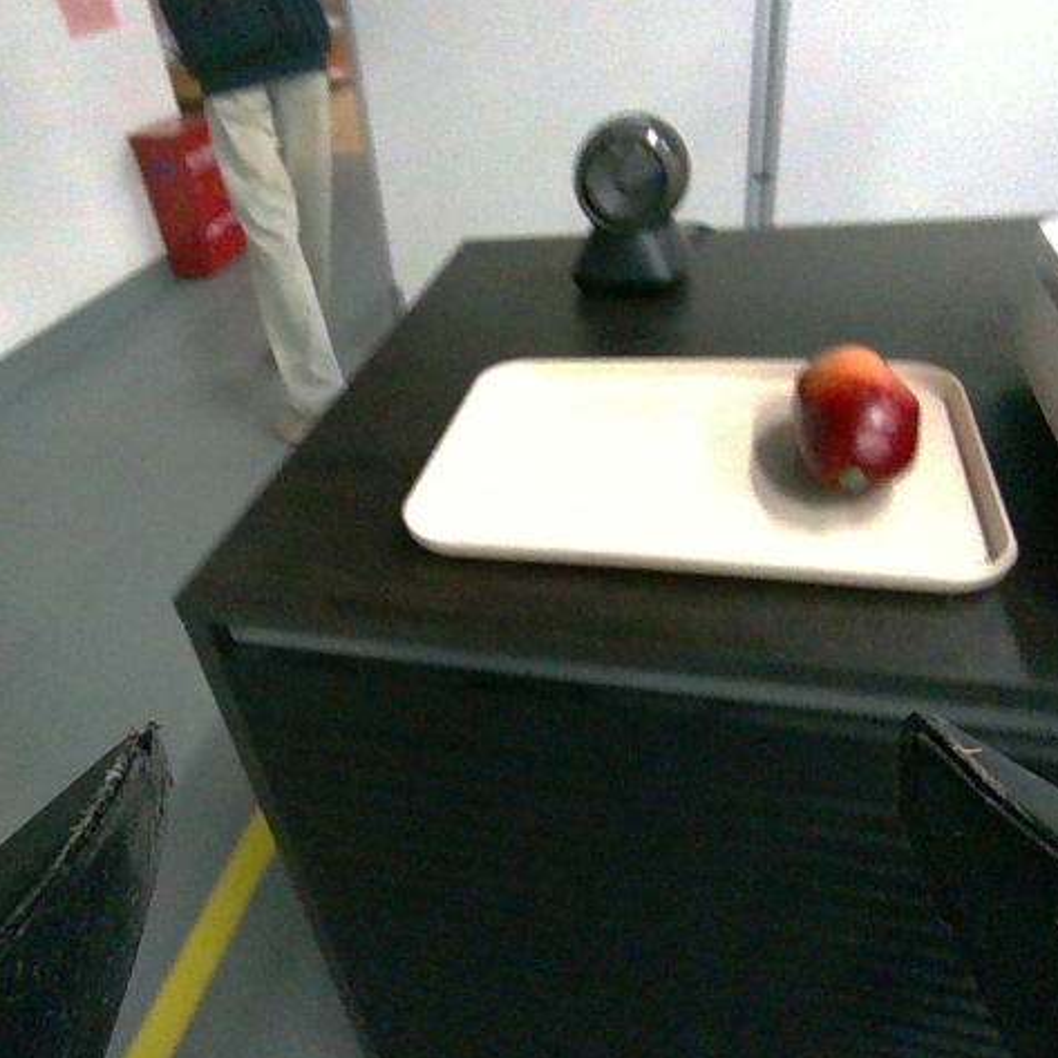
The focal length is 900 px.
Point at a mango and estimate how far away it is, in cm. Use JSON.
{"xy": [853, 412], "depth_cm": 44.8}
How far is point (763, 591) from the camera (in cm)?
42.9
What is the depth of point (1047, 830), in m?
0.08
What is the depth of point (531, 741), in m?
0.46
